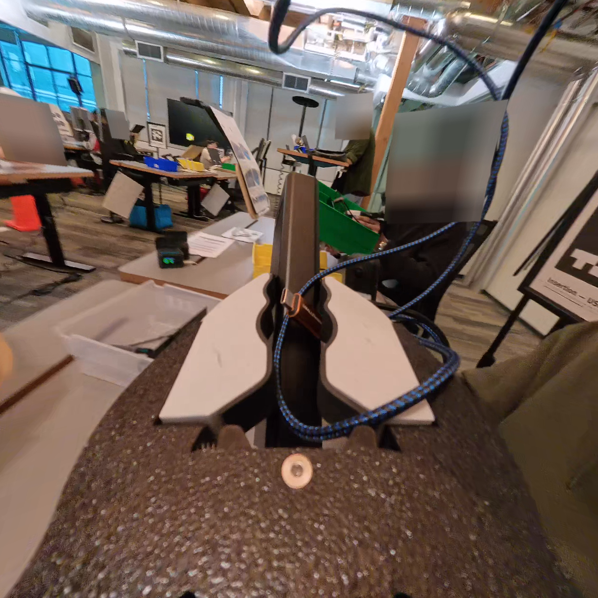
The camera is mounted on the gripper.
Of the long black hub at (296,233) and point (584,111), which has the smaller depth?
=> The long black hub at (296,233).
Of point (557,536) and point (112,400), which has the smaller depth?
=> Point (557,536).
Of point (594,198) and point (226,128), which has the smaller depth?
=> Point (594,198).
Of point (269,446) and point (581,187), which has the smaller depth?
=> Point (269,446).
